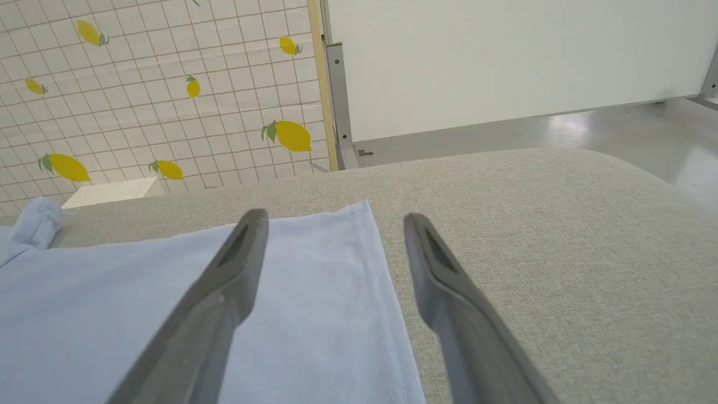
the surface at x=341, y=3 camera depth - 33 inches
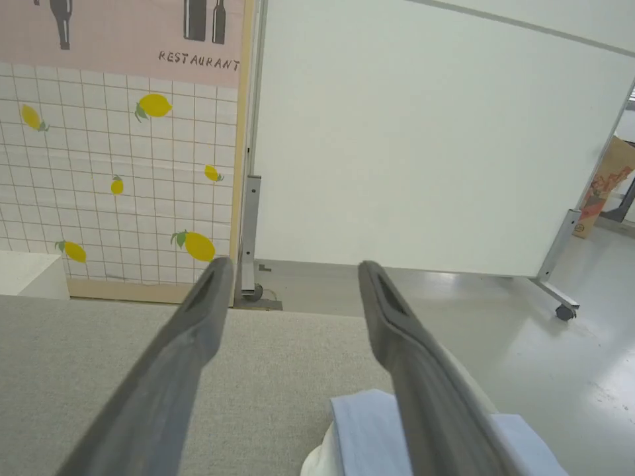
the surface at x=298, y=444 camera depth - 11 inches
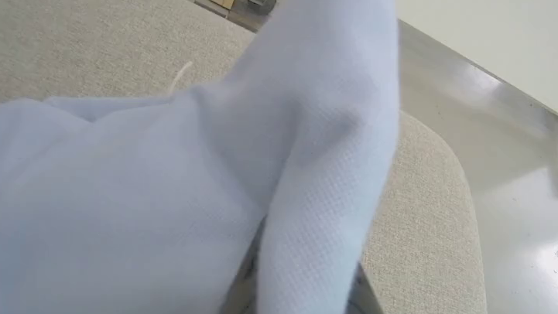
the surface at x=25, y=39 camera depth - 9 inches
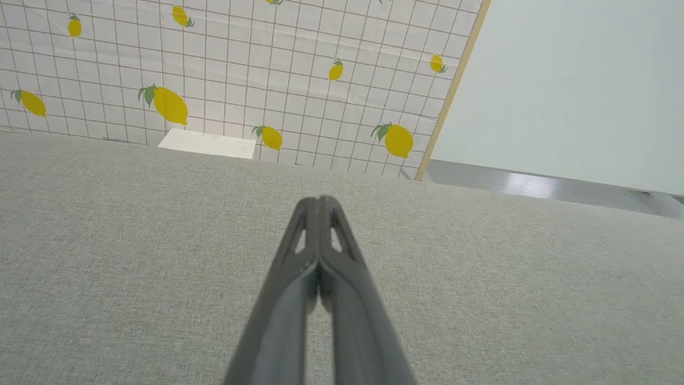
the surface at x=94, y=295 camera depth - 8 inches
